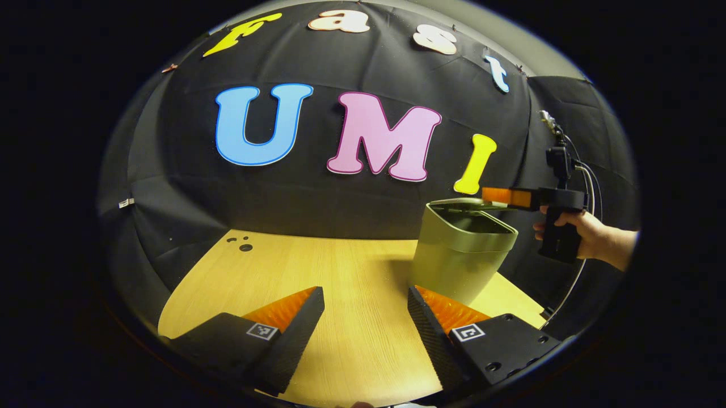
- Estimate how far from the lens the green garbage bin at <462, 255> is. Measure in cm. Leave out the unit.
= 30.1
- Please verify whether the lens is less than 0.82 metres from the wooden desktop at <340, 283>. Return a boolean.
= true
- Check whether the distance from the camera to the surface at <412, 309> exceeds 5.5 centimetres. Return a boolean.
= true
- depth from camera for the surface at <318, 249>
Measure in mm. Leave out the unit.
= 635
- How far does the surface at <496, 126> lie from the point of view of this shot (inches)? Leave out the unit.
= 21.2
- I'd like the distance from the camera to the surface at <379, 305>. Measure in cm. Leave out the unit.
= 40.4
